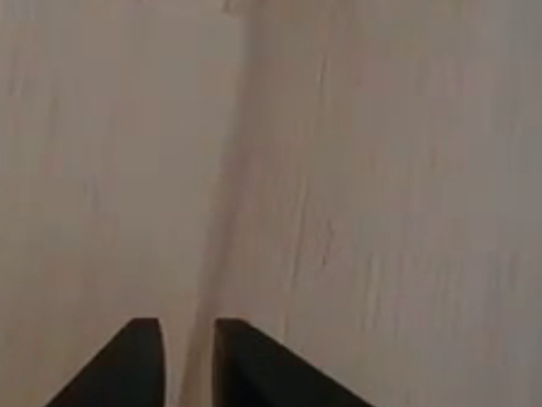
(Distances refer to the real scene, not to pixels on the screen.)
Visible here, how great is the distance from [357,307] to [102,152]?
57mm

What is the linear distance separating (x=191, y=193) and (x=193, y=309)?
2.2cm

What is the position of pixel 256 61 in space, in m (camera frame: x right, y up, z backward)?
(-0.004, 0.028, -0.155)

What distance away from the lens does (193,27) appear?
15.3cm

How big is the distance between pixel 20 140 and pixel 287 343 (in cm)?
6.3

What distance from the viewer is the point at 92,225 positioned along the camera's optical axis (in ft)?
0.469

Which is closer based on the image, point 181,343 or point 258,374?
point 258,374

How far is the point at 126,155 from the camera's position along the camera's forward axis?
0.480ft

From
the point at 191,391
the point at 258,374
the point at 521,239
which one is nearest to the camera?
the point at 258,374

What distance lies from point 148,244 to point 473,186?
0.213ft

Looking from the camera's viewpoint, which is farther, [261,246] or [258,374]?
[261,246]

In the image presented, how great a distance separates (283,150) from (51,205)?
4.6 centimetres

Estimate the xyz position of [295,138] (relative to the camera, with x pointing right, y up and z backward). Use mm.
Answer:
(4, 12, -155)

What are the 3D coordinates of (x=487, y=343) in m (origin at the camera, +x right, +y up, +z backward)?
(0.040, -0.027, -0.158)

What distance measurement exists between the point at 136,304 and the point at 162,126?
3.4 cm

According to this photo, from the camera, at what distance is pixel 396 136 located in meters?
0.160

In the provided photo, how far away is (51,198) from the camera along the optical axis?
14.2cm

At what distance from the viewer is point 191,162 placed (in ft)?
0.489

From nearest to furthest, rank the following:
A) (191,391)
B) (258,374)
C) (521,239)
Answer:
(258,374) → (191,391) → (521,239)

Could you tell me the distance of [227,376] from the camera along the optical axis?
0.307ft

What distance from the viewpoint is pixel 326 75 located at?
0.519ft

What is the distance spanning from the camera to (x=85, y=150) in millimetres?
145
